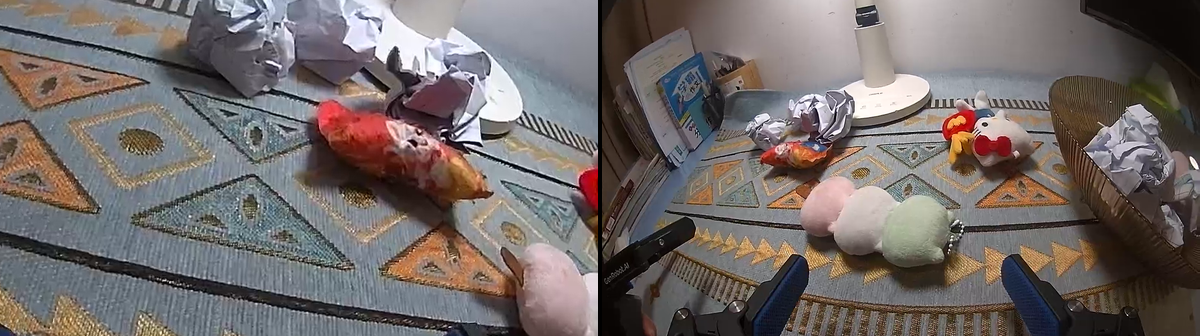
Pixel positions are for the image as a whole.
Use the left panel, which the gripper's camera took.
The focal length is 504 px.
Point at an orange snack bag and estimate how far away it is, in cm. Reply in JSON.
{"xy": [400, 153], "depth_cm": 21.2}
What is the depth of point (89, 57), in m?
0.240
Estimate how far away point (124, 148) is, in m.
0.202
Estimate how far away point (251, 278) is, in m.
0.175
